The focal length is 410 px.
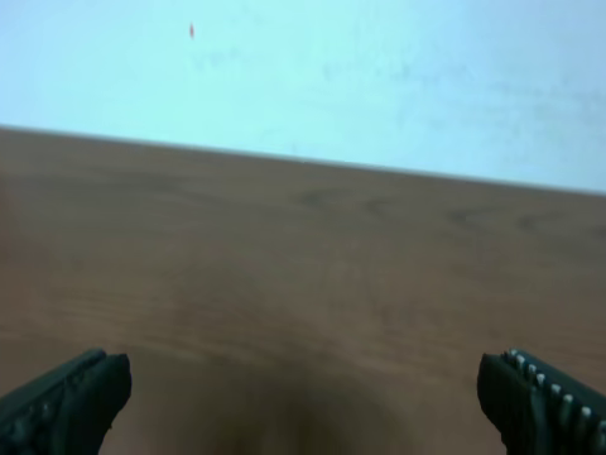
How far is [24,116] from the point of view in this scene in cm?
61.9

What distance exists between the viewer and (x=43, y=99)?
0.599 meters

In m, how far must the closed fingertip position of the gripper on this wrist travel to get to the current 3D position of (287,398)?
0.259

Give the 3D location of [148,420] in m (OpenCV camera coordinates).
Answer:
(-0.117, 0.146, 0.309)

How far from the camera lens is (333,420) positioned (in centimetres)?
32.1

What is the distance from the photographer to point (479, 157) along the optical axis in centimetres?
60.2

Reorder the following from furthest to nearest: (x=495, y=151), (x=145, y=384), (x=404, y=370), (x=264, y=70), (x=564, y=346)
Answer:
(x=495, y=151) > (x=264, y=70) > (x=564, y=346) > (x=404, y=370) > (x=145, y=384)

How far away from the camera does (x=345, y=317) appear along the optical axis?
40.0cm

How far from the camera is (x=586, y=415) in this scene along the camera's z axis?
6.6cm

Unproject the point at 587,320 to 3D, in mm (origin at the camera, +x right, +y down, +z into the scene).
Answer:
(298, 97, 422)

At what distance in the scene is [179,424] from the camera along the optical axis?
0.310 metres

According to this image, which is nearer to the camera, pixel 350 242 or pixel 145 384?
pixel 145 384

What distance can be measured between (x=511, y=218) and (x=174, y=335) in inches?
17.83

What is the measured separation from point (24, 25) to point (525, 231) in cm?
71.1

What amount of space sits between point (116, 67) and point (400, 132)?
15.95 inches

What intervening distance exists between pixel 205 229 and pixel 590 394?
44.7cm

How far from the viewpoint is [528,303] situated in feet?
1.420

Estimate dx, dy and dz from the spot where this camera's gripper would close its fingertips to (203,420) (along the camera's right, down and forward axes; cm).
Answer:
(-7.6, 11.4, 21.8)

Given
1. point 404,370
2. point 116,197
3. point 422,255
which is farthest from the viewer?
point 116,197

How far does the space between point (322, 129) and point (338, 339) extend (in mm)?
325

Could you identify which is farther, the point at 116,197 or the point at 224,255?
the point at 116,197

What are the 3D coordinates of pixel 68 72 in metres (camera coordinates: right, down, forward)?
(-0.327, -0.216, 0.571)

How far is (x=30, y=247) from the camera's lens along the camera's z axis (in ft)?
1.437

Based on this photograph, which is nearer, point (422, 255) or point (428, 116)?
point (422, 255)

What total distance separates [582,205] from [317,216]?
0.399 meters

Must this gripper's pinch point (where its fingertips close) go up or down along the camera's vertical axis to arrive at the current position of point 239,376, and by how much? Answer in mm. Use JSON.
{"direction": "down", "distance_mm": 90}

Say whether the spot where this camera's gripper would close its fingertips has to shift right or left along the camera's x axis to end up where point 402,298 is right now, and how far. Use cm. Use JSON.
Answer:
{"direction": "right", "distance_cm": 10.3}
